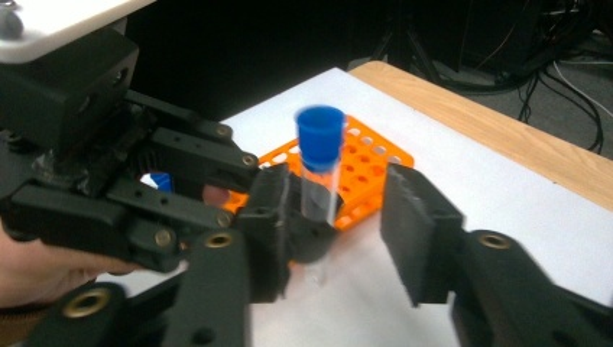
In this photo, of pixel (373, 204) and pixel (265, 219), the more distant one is pixel (373, 204).
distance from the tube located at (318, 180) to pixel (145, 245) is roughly 3 inches
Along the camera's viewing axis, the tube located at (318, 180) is 5 inches out.
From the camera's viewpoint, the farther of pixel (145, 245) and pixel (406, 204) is pixel (145, 245).
